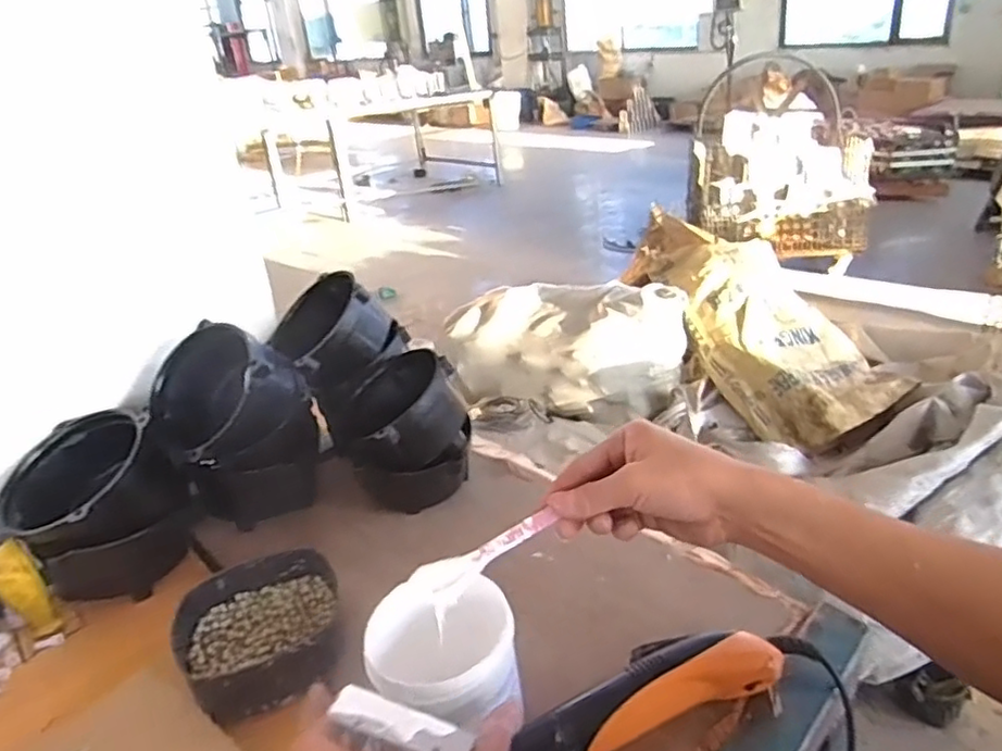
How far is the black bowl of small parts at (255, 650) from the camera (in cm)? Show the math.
Endpoints: (173, 655), (338, 587)
Physical size ≈ 14.3 cm
Size in pixels = sqrt((338 - 173)^2 + (655 - 587)^2) = 178 px
Focal length ≈ 670 px
Depth = focal length * physical size / size in pixels = 670 * 14.3 / 178 = 53.8 cm
